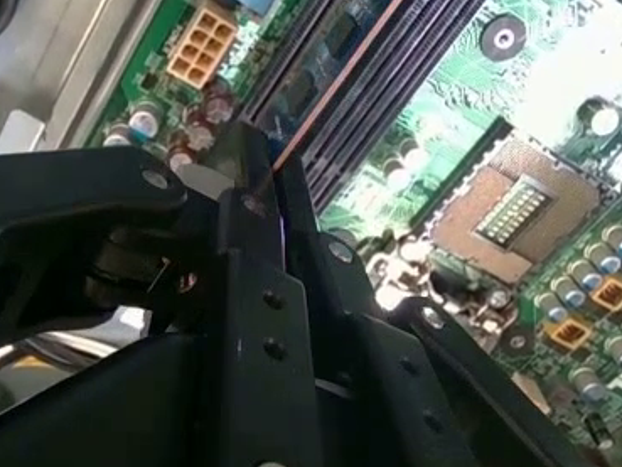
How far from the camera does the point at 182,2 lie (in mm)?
161

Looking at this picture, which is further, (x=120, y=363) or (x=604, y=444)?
(x=604, y=444)

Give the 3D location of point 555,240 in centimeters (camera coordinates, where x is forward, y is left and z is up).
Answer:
(21.1, -7.3, -0.2)

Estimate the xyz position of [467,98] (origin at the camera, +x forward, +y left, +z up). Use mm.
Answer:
(185, -42, 37)

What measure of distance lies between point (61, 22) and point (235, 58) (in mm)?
52

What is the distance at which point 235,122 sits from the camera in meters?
0.17

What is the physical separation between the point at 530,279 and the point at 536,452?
0.418 feet

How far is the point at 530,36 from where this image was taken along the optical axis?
177 millimetres

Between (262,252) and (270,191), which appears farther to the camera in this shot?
(270,191)

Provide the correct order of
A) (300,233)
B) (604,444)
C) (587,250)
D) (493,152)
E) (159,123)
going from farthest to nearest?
(604,444) → (587,250) → (493,152) → (159,123) → (300,233)

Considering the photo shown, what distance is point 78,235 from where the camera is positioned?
0.09 m

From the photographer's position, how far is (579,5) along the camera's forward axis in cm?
17.4

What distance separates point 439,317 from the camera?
121 mm

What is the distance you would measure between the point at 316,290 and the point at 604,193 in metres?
0.12

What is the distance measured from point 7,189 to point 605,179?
0.17 meters

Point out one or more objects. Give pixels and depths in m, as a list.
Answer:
- ram (386, 12): 0.157 m

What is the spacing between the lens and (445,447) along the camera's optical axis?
0.08 m

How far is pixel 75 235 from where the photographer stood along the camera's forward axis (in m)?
0.09
